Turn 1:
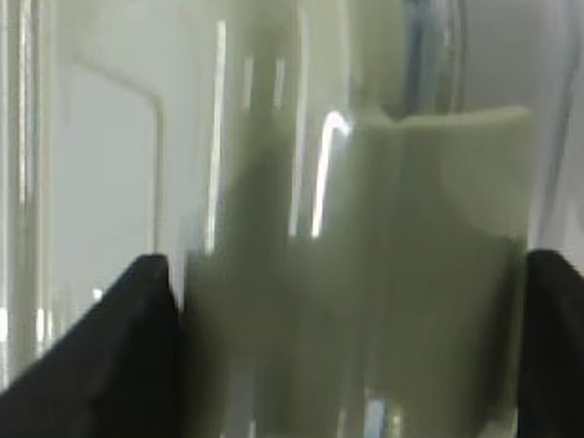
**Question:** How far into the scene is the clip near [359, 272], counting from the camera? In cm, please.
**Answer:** The clip near [359, 272] is at a depth of 9.2cm.

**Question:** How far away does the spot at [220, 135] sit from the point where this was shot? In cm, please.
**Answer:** The spot at [220, 135] has a depth from the camera of 9.7cm.

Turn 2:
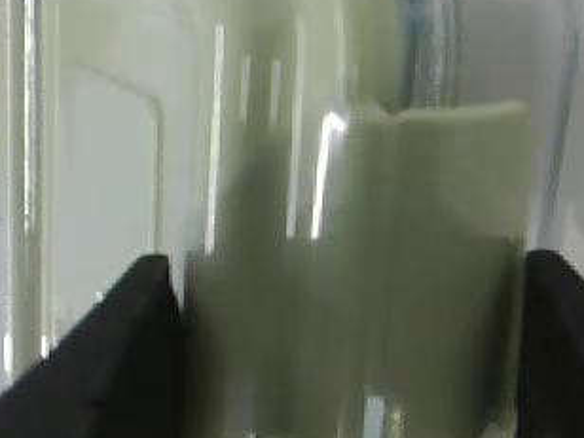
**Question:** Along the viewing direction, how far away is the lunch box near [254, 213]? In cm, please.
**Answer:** The range from the camera to the lunch box near [254, 213] is 9.6cm.

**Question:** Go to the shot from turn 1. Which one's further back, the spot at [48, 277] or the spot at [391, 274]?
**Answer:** Seen from the camera, of the spot at [48, 277] and the spot at [391, 274] the further one is the spot at [48, 277].

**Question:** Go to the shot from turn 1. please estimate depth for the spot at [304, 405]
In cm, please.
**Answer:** The spot at [304, 405] is at a depth of 9.7cm.

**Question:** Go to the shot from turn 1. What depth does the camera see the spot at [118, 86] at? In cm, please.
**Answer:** In camera coordinates, the spot at [118, 86] has a depth of 11.9cm.

